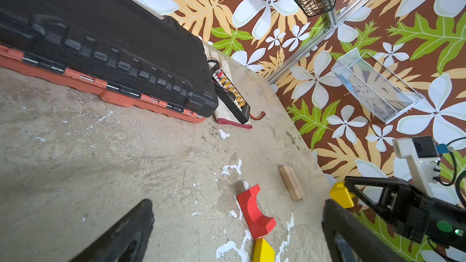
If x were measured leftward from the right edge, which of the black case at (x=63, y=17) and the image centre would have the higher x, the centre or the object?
the object

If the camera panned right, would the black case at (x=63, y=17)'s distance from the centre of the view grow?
yes

